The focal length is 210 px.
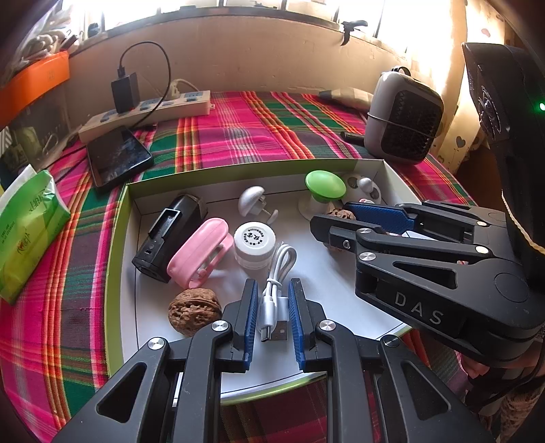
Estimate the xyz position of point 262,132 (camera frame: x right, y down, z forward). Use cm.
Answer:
(-1.4, -13.4, 26.1)

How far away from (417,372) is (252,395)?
6.3 centimetres

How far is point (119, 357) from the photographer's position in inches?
2.69

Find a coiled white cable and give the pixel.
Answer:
(278, 290)

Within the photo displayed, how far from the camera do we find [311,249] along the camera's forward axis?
15.4cm

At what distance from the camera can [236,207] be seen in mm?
170

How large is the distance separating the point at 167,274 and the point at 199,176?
0.075 metres

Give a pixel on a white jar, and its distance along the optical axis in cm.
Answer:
(253, 244), 13.0 cm

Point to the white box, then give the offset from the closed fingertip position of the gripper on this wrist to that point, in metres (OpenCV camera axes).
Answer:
(340, 286), offset (0.048, 0.003, 0.007)

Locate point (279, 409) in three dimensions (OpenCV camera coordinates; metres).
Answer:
(0.004, 0.100, 0.087)

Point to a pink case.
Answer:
(199, 252)

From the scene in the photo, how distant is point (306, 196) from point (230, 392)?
164 mm

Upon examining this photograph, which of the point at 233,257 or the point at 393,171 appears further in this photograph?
the point at 393,171

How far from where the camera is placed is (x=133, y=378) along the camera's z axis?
4.7 cm

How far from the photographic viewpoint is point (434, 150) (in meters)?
0.369

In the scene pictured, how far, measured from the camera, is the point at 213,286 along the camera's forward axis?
0.419 feet

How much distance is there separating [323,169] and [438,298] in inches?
6.01

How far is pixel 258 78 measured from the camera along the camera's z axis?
0.401 m

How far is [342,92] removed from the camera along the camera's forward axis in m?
0.375

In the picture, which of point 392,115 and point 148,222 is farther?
point 392,115
